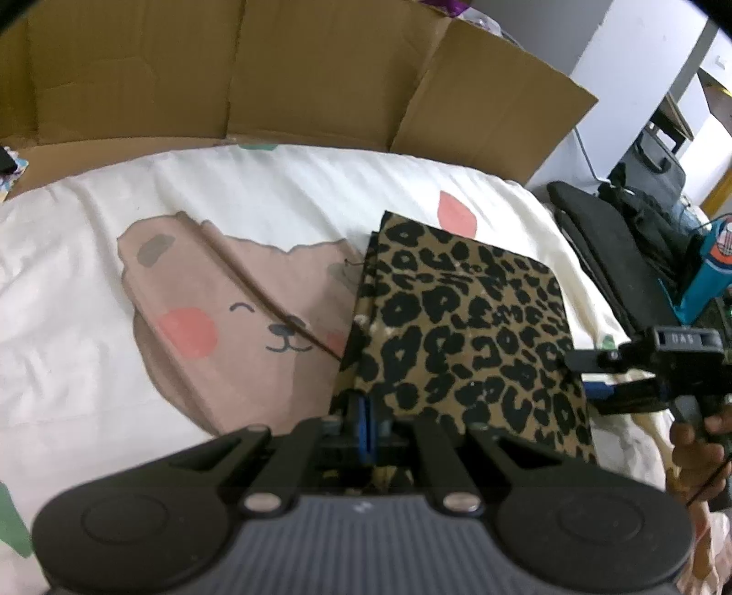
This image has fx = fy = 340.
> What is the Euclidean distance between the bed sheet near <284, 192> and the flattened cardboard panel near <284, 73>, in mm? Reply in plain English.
The 3D distance between the bed sheet near <284, 192> and the flattened cardboard panel near <284, 73> comes to 154 mm.
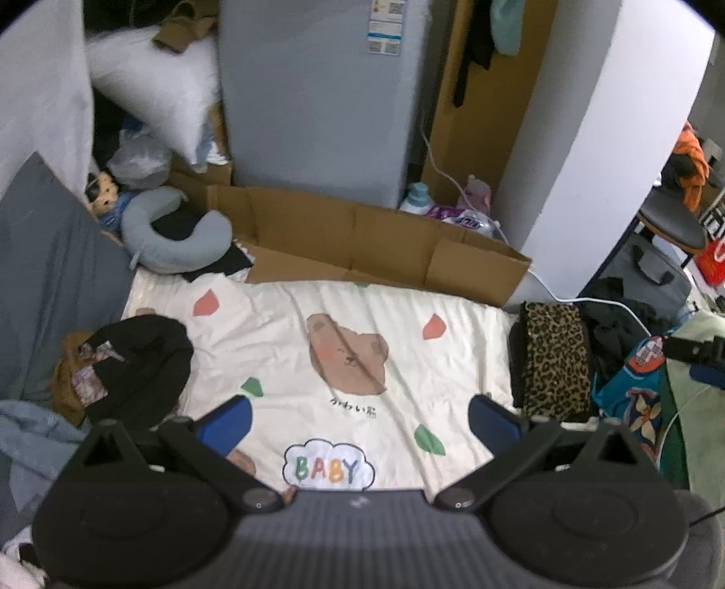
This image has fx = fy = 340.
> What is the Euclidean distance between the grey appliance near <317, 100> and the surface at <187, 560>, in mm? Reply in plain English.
The 3D distance between the grey appliance near <317, 100> and the surface at <187, 560> comes to 726 mm.
